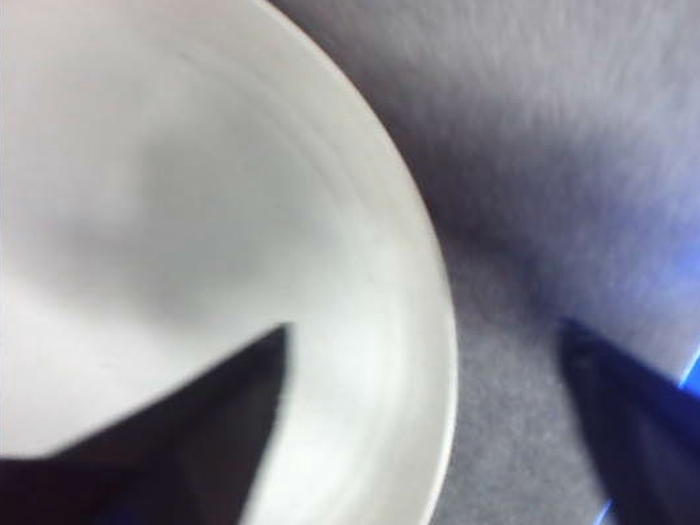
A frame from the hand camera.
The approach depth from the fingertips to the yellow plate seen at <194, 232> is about 2.6 centimeters.
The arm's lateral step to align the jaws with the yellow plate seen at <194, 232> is 5.8 centimeters to the left.
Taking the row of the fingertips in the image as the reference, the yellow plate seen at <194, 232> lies above it.
